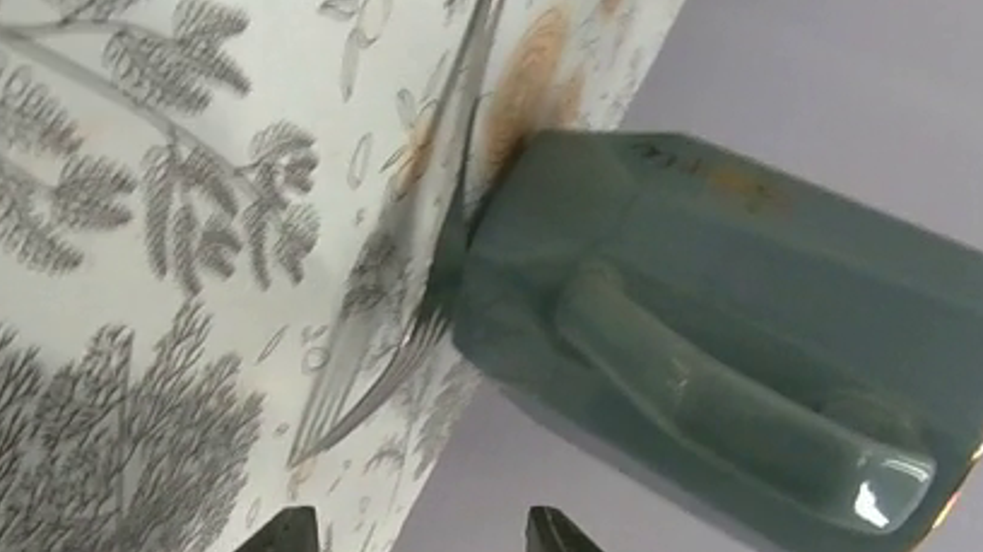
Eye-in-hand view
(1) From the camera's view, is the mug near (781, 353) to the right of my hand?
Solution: Yes
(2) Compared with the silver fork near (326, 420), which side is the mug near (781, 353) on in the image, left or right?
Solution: right
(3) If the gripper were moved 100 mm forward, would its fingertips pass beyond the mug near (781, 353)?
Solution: Yes
